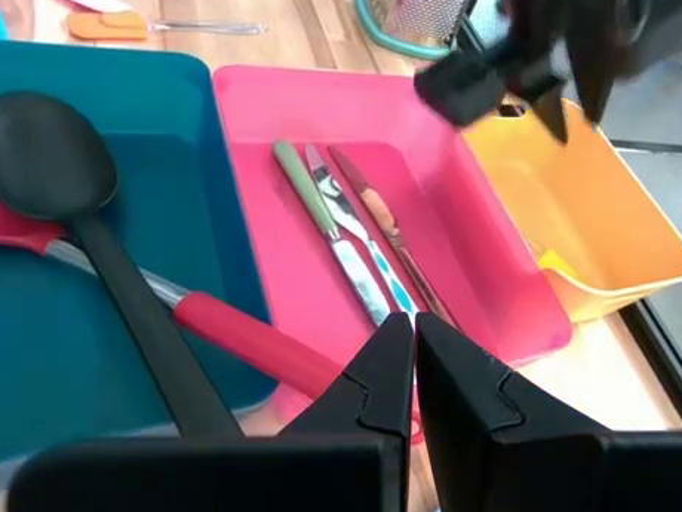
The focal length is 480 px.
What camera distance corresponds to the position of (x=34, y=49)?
305 mm

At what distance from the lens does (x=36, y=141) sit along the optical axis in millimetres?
292

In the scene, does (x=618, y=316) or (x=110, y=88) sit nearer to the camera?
(x=110, y=88)

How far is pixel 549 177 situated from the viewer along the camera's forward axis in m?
0.466

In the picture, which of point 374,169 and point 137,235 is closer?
point 137,235

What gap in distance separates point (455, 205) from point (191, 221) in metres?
0.204

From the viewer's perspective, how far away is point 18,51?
30.3 centimetres

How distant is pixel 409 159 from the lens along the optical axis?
0.437m

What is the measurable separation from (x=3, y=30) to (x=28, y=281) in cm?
22.7

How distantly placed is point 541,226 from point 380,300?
0.195 meters

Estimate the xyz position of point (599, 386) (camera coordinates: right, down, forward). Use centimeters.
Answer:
(19.9, 10.1, 35.6)

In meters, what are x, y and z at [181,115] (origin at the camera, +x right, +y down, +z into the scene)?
(-0.118, -0.105, 0.366)

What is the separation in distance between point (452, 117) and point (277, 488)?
0.838 feet

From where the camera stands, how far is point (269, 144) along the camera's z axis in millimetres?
406

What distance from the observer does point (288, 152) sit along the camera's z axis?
0.394m

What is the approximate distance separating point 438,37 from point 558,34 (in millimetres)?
315

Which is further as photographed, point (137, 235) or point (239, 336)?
point (137, 235)

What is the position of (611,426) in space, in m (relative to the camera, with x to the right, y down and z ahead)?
(0.199, 0.125, 0.338)

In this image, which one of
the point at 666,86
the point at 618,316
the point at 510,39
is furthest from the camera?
the point at 666,86

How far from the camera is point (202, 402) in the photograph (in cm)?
19.6

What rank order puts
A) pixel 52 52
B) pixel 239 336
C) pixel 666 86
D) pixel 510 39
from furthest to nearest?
pixel 666 86 > pixel 52 52 > pixel 510 39 > pixel 239 336

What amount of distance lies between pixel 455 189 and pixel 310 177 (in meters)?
0.120

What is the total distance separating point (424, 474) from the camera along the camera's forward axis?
0.931 ft
